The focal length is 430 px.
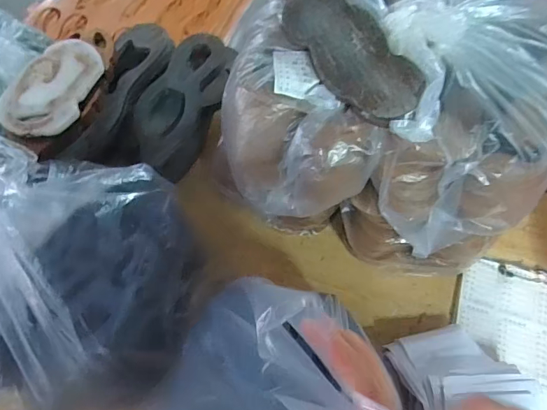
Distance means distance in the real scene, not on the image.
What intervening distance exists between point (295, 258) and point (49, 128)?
36.3 cm

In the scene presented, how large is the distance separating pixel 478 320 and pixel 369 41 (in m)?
0.388

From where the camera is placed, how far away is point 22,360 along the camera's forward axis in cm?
41.9

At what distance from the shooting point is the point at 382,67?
0.437m

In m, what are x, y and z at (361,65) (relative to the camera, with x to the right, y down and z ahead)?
(0.091, -0.143, 0.443)

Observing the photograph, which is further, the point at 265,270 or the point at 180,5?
the point at 180,5

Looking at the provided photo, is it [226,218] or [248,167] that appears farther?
[226,218]

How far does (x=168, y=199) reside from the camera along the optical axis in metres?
0.510

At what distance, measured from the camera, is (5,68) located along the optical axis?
68.8 centimetres

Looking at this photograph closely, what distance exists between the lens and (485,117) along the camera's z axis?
1.345 feet

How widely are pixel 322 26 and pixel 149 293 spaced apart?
344mm

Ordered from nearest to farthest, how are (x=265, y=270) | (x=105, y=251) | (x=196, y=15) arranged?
(x=105, y=251)
(x=265, y=270)
(x=196, y=15)

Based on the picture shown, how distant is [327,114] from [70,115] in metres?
0.332

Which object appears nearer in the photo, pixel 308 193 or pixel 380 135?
pixel 380 135

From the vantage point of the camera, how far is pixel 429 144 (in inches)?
16.43

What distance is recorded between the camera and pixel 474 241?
20.04 inches

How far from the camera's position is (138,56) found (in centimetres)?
71.0

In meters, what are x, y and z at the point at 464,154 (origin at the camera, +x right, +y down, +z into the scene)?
(0.182, -0.048, 0.405)

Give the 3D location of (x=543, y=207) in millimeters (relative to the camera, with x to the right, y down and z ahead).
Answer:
(410, 4, 641)

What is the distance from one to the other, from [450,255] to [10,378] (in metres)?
0.498

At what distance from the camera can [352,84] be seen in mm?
442

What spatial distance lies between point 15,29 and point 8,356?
0.627m

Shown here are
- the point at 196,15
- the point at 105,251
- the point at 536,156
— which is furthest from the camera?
the point at 196,15
